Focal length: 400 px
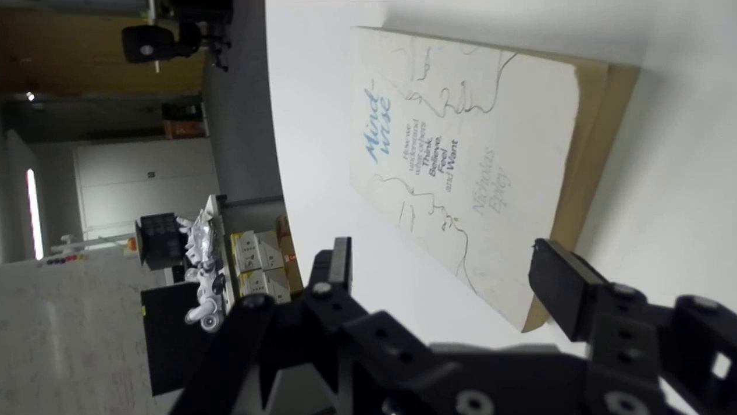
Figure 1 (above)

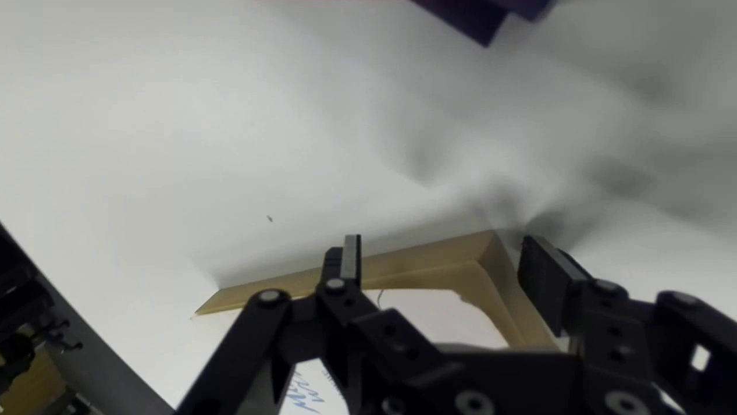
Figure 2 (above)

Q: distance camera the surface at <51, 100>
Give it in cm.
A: 28 cm
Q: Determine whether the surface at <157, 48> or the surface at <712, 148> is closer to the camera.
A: The surface at <712, 148>
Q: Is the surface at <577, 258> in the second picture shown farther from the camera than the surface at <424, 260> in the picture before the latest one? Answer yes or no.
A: No
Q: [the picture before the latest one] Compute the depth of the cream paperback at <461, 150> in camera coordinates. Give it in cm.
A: 26 cm
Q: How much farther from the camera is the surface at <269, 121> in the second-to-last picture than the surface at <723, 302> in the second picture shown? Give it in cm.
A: 333 cm
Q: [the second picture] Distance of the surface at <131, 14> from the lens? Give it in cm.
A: 20 cm
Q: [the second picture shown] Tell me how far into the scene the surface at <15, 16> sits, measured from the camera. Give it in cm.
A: 25 cm
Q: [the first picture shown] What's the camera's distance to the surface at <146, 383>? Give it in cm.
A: 244 cm
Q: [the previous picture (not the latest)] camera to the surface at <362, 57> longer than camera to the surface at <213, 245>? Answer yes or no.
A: No
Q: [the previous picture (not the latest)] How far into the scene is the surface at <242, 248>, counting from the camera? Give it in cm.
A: 181 cm
